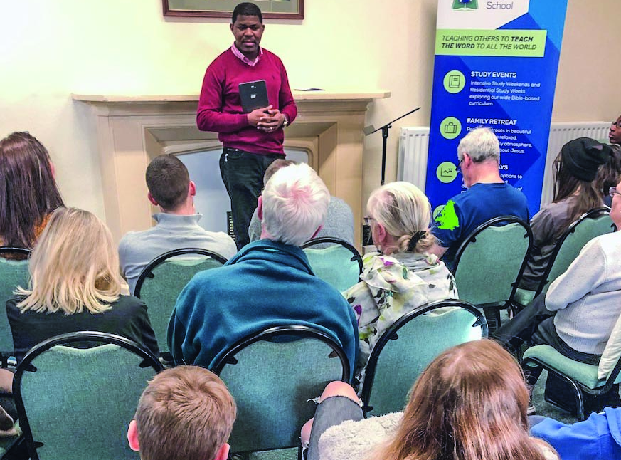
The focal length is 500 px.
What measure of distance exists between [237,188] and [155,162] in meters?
1.27

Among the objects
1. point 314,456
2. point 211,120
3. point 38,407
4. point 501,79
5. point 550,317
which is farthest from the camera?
point 501,79

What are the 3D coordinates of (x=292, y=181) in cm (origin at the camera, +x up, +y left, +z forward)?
(13, 5, 137)

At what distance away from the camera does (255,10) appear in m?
2.97

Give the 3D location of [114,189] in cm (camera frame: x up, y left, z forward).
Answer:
(27, 130, 332)

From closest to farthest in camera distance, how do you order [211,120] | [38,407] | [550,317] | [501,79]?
[38,407]
[550,317]
[211,120]
[501,79]

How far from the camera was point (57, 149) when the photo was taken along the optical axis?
3367mm

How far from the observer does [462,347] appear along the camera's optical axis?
0.84 metres

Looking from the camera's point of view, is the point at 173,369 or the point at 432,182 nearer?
the point at 173,369

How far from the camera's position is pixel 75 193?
3.48 meters

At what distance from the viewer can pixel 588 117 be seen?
4.65 m

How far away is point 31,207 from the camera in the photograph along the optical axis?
2.11 m

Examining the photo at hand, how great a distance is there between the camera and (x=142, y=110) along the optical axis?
10.6ft

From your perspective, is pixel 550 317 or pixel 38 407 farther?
pixel 550 317

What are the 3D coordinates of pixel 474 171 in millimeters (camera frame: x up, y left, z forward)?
(296, -835, 2546)

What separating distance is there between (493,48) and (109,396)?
3.44 m

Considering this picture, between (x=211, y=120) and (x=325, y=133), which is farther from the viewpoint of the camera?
(x=325, y=133)

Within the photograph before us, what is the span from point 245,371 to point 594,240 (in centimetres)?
131

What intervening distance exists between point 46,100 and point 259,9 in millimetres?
1505

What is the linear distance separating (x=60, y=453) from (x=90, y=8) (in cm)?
283

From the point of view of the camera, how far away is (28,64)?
10.5 ft

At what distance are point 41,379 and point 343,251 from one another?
3.88 feet

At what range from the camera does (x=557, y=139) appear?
14.8 ft
